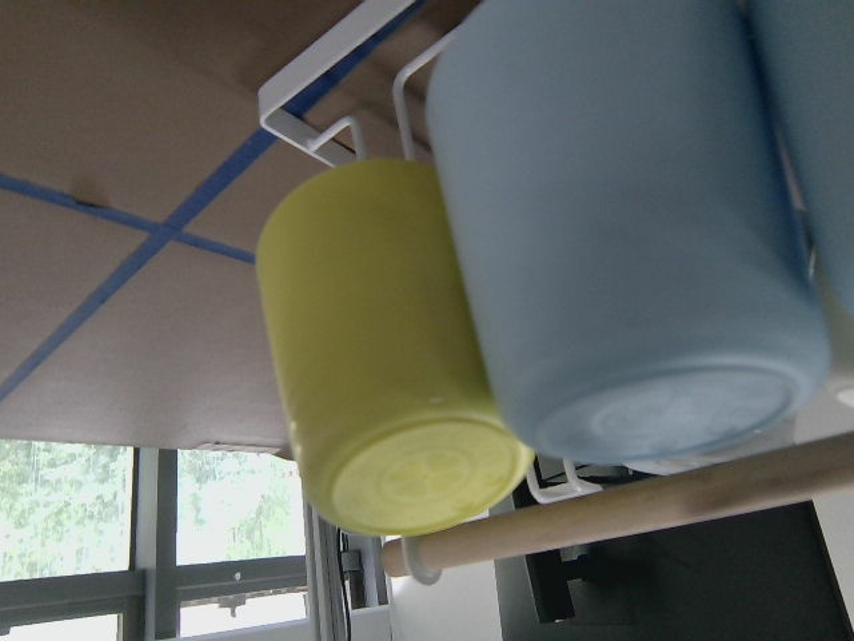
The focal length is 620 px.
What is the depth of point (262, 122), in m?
0.232
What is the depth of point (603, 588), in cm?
66.2
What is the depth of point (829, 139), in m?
0.085
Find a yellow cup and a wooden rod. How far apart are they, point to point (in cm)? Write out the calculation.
Yellow cup: at (404, 450), depth ≈ 13.4 cm
Wooden rod: at (783, 477), depth ≈ 15.1 cm
Offset in the image plane ≈ 9.3 cm
Depth offset = 15.1 − 13.4 = 1.7 cm
Distance = √(offset in the image plane² + depth offset²) = √(9.3² + 1.7²) = 9.5 cm
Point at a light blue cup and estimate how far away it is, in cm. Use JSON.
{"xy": [630, 237], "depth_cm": 9.4}
